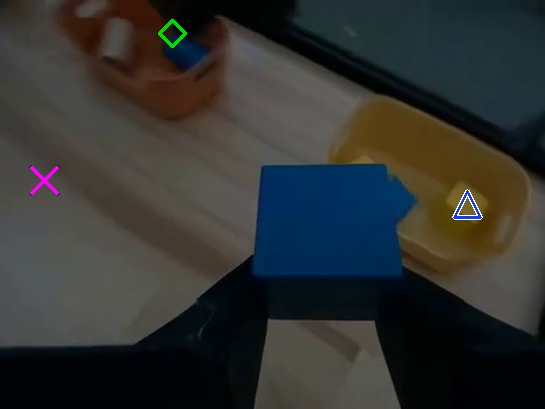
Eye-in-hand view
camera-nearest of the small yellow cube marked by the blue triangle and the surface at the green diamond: small yellow cube marked by the blue triangle
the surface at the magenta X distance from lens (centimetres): 32.8
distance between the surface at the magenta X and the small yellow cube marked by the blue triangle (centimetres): 36.3
